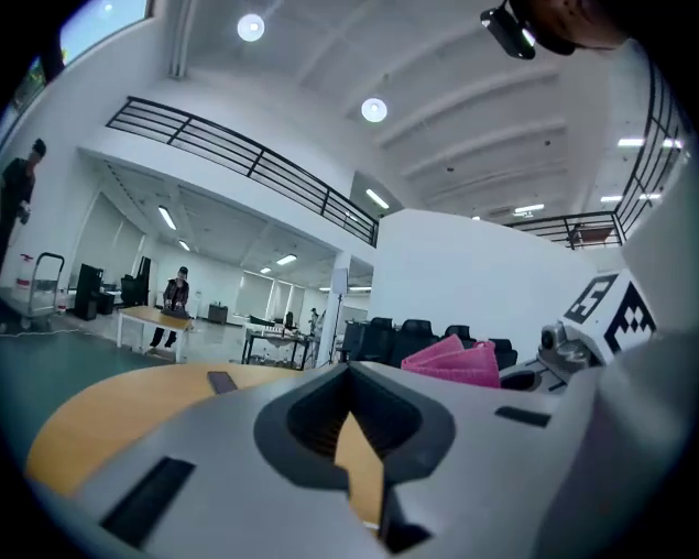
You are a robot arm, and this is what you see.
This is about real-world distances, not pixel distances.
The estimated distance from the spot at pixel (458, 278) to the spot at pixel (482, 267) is 0.42 m.
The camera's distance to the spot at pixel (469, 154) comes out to 3.70 m.
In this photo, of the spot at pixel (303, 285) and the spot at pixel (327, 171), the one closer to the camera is the spot at pixel (327, 171).
